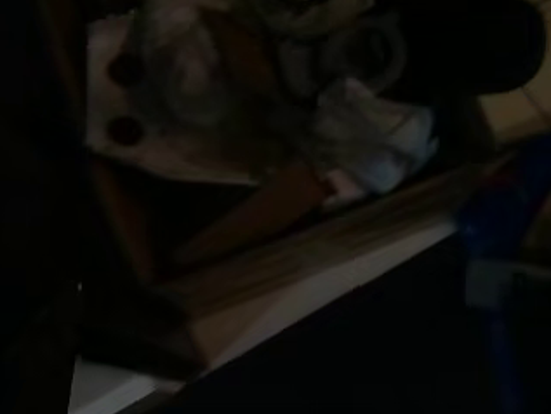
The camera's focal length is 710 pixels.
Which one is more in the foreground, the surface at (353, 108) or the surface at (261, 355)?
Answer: The surface at (353, 108)
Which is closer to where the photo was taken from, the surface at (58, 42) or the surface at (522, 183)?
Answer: The surface at (58, 42)
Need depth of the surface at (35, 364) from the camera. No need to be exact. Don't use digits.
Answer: Nine centimetres
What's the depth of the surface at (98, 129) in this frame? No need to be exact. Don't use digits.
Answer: Fifty-seven centimetres
